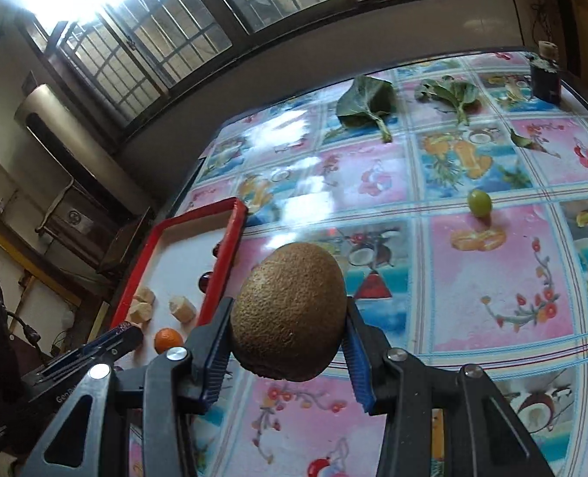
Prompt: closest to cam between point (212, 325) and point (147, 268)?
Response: point (212, 325)

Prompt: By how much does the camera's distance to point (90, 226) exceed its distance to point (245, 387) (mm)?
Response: 1155

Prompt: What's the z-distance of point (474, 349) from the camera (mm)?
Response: 146

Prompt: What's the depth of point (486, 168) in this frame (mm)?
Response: 226

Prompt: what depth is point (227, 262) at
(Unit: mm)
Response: 305

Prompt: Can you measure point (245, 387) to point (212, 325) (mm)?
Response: 158

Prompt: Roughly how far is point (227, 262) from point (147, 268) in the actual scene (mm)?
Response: 200

